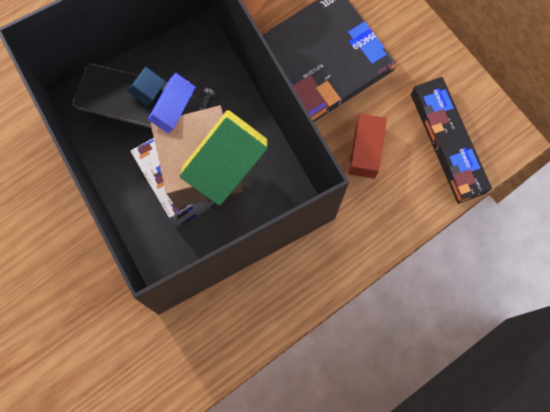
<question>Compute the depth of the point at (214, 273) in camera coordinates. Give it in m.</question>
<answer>The point at (214, 273) has a depth from the camera of 1.09 meters.</answer>
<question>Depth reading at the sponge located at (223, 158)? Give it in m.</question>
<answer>Along the camera's viewing axis, the sponge located at (223, 158) is 1.00 meters out.</answer>
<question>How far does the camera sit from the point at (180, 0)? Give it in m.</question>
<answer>Measured from the camera, the point at (180, 0) is 1.20 meters away.</answer>
